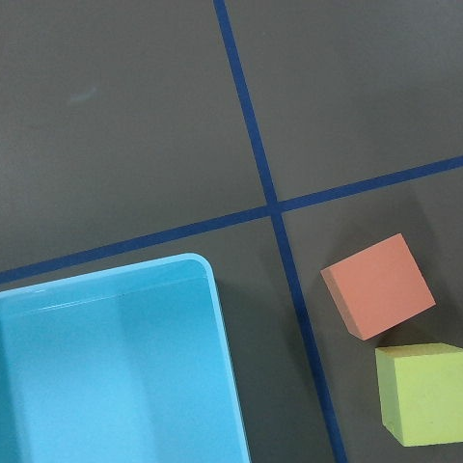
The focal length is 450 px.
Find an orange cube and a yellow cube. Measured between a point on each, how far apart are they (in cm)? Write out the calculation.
Orange cube: at (377, 285), depth ≈ 34.0 cm
Yellow cube: at (429, 394), depth ≈ 33.1 cm
Gap in the image plane ≈ 8.7 cm
Depth gap = 34.0 - 33.1 = 0.9 cm
Distance = √(gap in the image plane² + depth gap²) = √(8.7² + 0.9²) = 8.7 cm
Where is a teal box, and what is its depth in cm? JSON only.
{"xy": [201, 289], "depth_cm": 38.8}
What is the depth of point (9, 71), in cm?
40.3
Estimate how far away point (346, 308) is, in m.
0.344
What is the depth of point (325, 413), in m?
0.383
